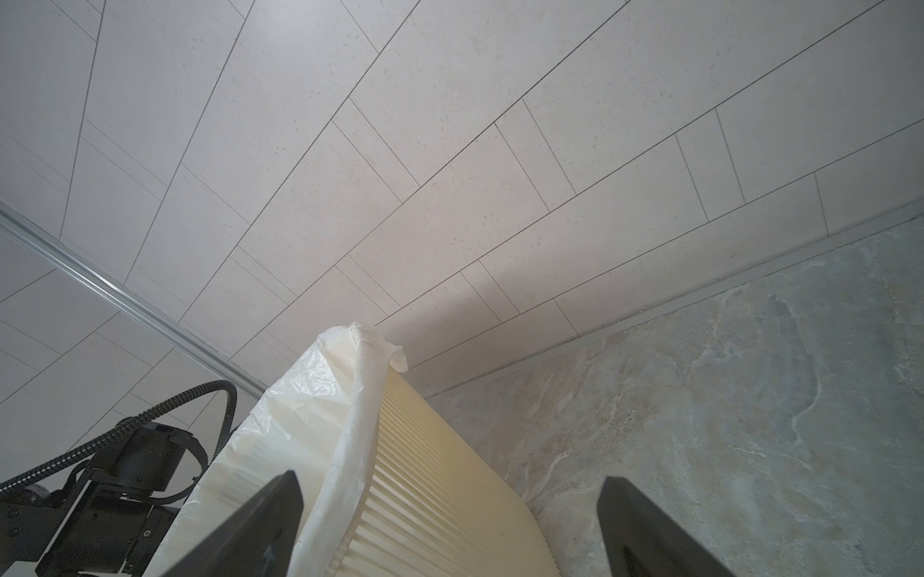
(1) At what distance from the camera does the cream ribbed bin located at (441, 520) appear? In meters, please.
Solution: 0.218 m
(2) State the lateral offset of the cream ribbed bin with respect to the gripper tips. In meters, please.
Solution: 0.006 m to the left
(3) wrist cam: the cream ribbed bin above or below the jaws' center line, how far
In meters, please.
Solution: 0.130 m down
